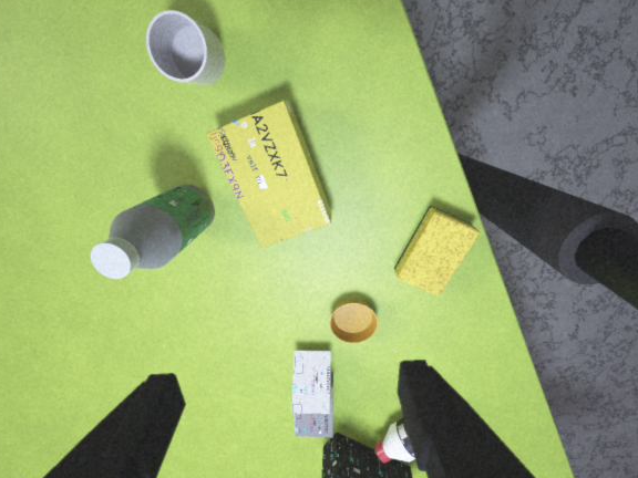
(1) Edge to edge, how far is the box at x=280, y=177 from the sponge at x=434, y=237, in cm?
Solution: 10
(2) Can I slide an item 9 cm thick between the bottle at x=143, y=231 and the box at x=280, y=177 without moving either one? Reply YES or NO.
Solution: NO
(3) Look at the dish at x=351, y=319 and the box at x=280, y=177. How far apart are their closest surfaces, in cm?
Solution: 11
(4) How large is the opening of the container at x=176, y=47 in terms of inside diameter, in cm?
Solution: 5
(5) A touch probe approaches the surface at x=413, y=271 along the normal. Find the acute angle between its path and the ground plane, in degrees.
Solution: 90
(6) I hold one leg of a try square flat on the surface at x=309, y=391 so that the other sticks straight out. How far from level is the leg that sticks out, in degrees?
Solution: 54
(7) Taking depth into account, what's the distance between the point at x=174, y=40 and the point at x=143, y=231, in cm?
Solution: 19
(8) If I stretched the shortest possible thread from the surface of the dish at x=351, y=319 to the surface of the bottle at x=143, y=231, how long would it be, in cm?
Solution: 18
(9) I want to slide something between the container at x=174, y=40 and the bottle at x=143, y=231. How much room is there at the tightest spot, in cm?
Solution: 10
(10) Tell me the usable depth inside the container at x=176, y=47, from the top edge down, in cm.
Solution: 4
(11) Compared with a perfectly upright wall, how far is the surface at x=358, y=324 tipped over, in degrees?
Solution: 89
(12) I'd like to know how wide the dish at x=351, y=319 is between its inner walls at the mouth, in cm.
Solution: 6
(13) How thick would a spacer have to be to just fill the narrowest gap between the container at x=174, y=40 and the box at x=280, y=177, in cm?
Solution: 4
